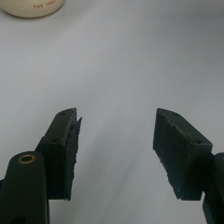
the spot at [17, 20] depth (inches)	10.7
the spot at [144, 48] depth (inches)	10.7
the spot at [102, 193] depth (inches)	6.8
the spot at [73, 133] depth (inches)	3.5
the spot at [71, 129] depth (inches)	3.6
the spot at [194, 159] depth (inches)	2.9
